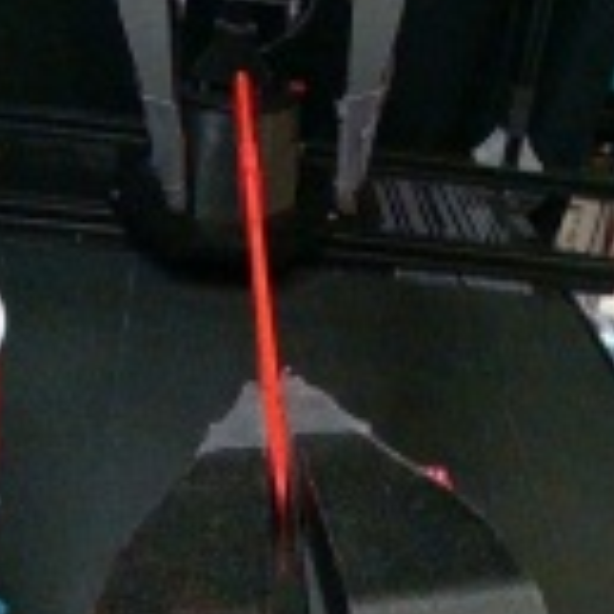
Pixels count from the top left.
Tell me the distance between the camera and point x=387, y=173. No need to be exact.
Looks like 835 millimeters.
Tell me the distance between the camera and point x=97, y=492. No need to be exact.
Looks like 440 millimeters.
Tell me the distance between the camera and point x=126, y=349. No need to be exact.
Looks like 543 millimeters.
